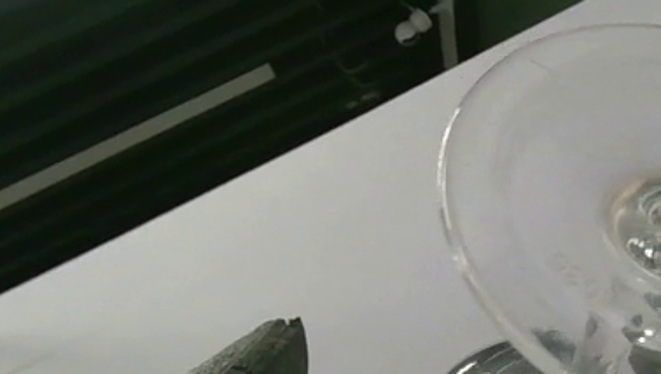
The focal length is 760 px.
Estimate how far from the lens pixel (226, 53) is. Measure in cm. 242.8
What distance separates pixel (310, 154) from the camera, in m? 0.904
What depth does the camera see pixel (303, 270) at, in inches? 33.4
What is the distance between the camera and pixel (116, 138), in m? 2.547
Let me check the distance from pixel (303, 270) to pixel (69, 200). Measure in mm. 2024
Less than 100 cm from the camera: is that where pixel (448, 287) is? Yes
